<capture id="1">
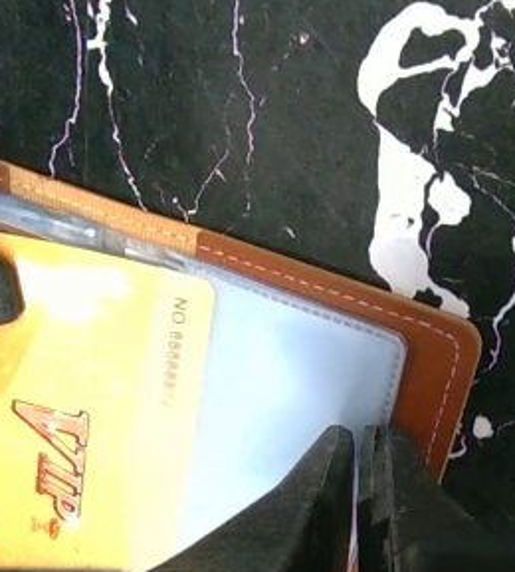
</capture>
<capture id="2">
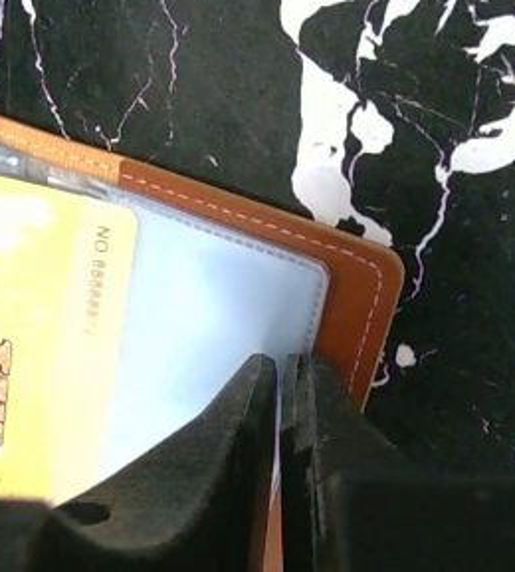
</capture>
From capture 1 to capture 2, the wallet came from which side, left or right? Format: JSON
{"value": "right"}
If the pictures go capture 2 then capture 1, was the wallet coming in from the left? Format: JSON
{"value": "yes"}
